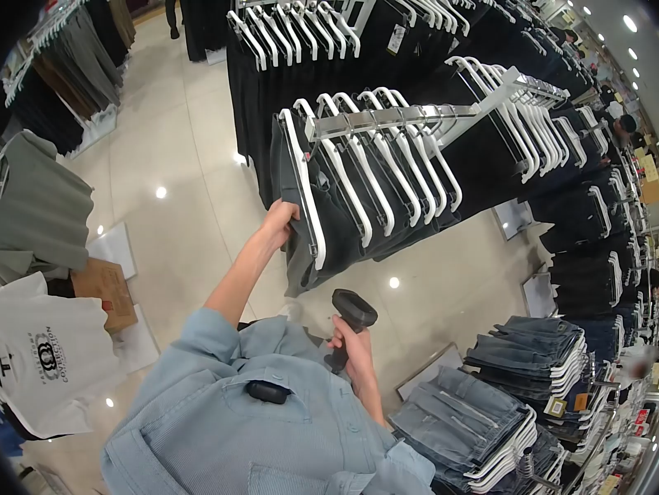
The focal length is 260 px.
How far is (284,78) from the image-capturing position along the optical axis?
592 millimetres

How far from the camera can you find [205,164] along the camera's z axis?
1588mm

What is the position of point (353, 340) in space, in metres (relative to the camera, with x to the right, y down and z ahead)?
(0.044, 0.172, 0.448)

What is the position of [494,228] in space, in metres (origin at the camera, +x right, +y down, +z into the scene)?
(1.604, -0.206, 2.102)

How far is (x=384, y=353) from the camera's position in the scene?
63.60 inches

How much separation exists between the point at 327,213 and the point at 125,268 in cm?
161.0

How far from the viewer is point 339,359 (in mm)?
484

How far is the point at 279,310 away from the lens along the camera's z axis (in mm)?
1536

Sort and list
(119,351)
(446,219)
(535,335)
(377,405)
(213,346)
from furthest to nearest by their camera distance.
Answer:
(119,351) → (535,335) → (446,219) → (377,405) → (213,346)

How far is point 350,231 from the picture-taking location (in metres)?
0.568

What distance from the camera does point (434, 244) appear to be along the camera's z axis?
1.966 m

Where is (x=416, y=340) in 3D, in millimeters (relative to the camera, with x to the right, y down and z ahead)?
(625, 664, 1668)

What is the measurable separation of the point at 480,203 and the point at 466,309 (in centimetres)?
153.3

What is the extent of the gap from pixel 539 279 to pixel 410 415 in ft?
7.231

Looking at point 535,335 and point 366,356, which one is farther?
point 535,335

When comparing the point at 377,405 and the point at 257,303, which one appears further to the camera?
the point at 257,303

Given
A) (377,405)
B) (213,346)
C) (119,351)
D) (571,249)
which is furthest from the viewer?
(571,249)

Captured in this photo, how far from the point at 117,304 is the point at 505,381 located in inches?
81.17

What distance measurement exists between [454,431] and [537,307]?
197.9 cm

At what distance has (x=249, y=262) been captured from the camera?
44.7 centimetres

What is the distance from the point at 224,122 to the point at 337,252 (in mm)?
1614

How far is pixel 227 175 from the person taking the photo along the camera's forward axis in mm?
1620

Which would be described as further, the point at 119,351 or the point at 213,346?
the point at 119,351
